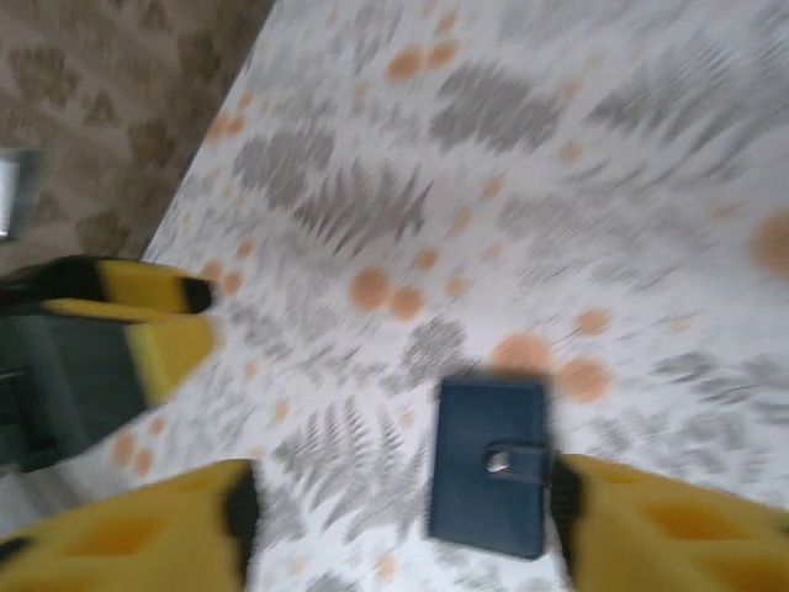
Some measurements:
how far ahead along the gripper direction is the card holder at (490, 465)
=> 15.6 cm
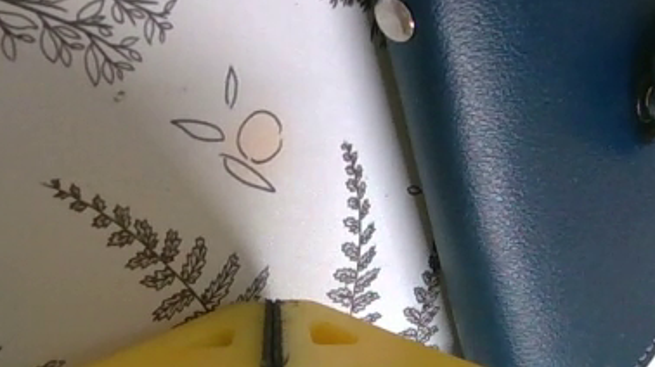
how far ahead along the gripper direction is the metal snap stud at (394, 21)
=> 1.6 cm
